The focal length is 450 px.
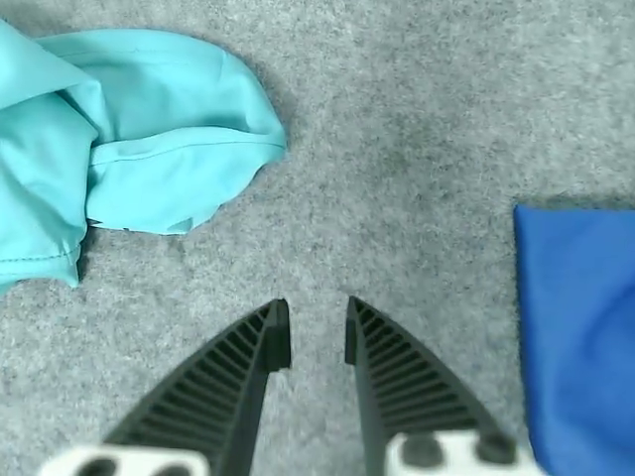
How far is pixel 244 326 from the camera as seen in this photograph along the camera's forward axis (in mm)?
118

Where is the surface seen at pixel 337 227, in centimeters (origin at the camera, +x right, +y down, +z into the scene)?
(1.2, -0.7, 25.2)

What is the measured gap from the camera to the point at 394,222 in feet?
0.831

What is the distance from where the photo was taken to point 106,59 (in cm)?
24.4

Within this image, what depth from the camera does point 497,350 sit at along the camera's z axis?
0.829 ft

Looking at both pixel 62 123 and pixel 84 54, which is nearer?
pixel 62 123

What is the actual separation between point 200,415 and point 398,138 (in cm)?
20.4

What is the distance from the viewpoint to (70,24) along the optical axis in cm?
25.1

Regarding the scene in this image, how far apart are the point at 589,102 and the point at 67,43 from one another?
0.294 meters

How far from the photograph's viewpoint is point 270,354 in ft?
0.385

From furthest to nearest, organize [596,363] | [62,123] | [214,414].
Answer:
1. [596,363]
2. [62,123]
3. [214,414]

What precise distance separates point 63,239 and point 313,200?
128 mm

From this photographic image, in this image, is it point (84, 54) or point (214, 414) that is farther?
point (84, 54)

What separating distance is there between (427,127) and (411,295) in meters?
0.096

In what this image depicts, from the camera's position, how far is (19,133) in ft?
0.648

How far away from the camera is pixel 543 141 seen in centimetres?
25.7

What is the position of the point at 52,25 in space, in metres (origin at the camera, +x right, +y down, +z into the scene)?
(-0.148, -0.120, 0.250)
